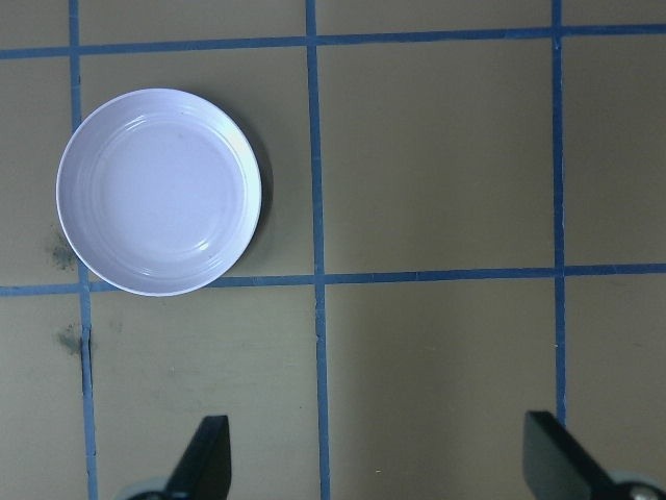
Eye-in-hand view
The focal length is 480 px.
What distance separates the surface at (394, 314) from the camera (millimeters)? The surface at (394, 314) has a depth from the camera of 484mm.
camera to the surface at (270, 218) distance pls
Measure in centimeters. The surface at (270, 218) lies at roughly 48.4cm from the camera.
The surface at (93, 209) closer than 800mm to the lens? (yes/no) yes
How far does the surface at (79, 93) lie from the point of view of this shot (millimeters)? The range from the camera to the surface at (79, 93) is 485mm.
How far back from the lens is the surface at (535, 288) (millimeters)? The range from the camera to the surface at (535, 288) is 481mm.
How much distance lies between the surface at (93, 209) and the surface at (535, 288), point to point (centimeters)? The real-world distance between the surface at (93, 209) and the surface at (535, 288) is approximately 44.8cm.
